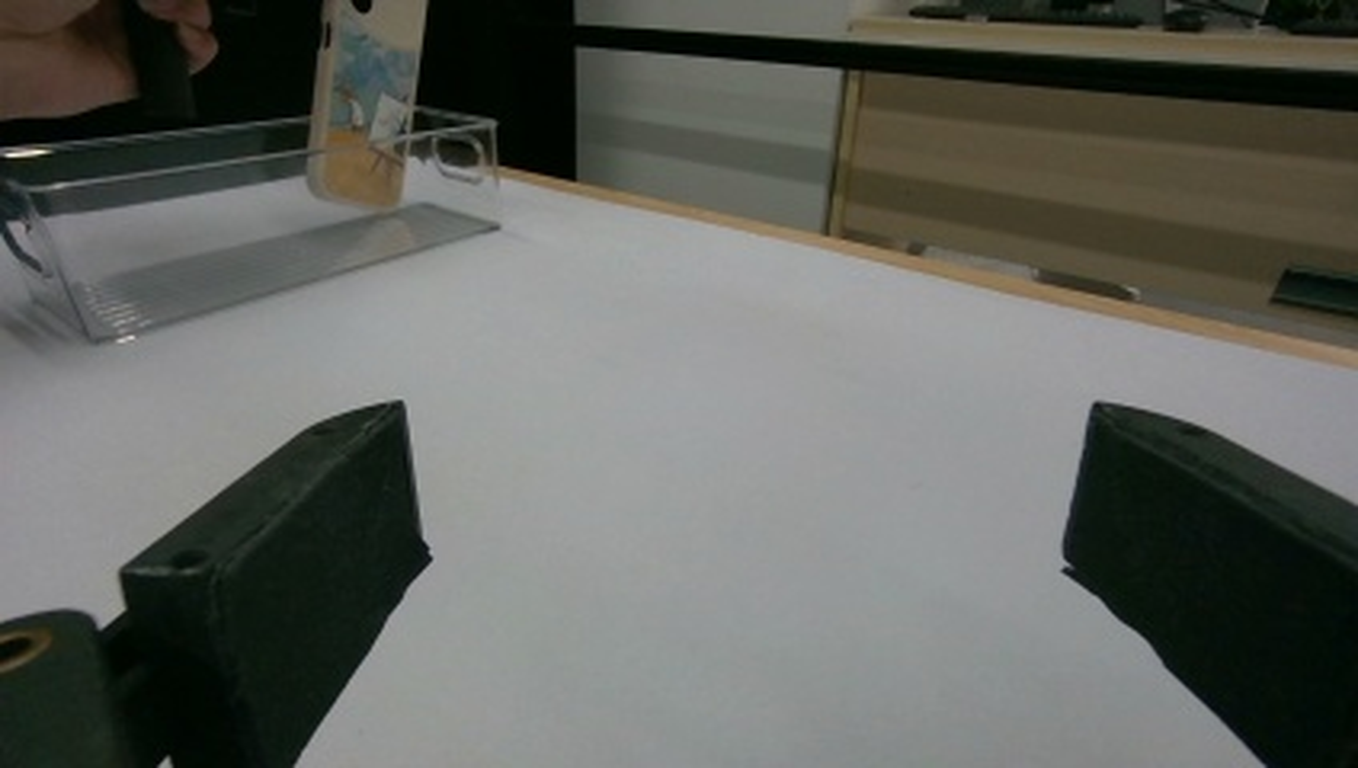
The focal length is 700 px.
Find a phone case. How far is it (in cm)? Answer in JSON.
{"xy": [360, 113], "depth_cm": 45.1}
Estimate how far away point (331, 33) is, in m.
0.423
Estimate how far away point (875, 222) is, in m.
1.531
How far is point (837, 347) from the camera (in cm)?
34.7
